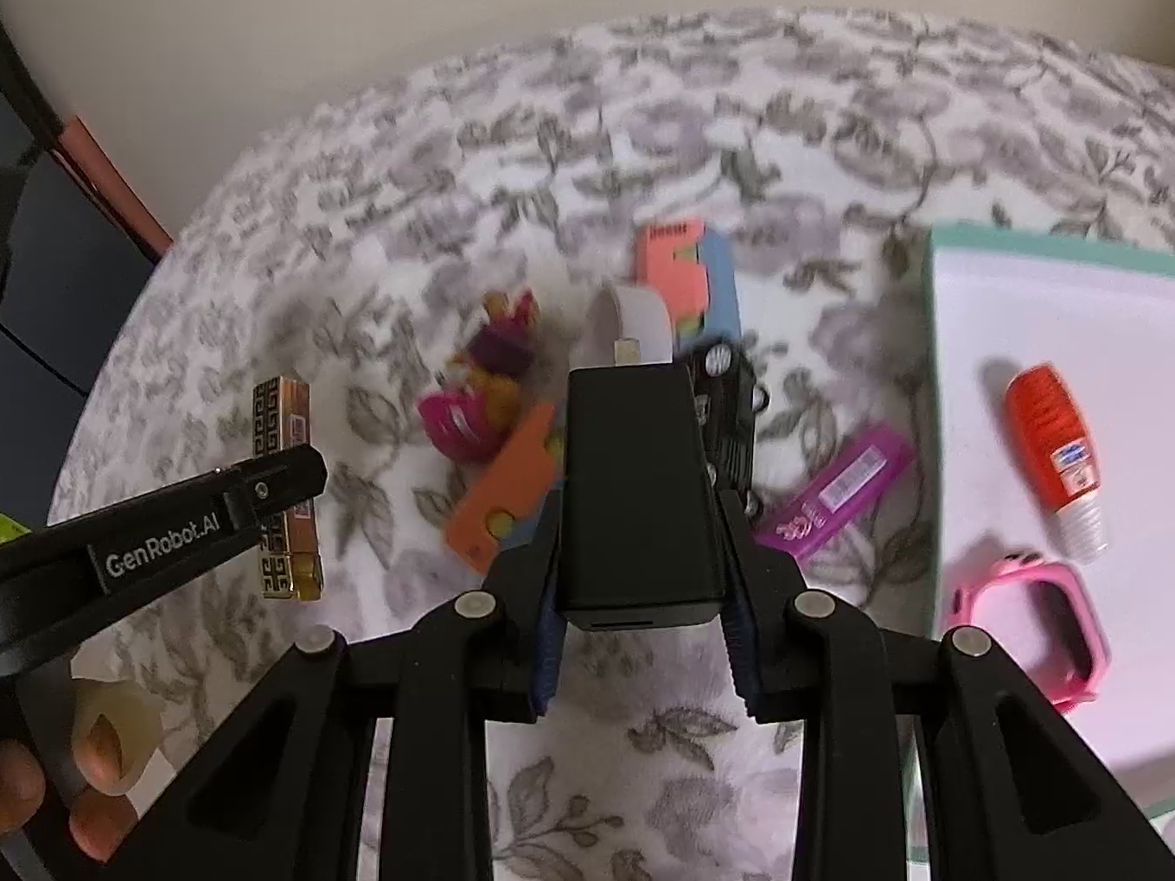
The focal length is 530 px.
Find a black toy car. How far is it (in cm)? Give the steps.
Pixel: (727, 393)
Opposite edges: (715, 340), (758, 515)
Apparent size = √((758 − 715)² + (515 − 340)²) = 180 px
Actual size ≈ 6.4 cm
Distance = focal length × actual size / apparent size = 530 × 6.4 / 180 = 18.8 cm
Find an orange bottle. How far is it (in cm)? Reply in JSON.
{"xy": [1050, 432], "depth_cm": 14.4}
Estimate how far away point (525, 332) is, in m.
0.223
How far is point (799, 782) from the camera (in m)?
0.129
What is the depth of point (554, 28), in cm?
45.4
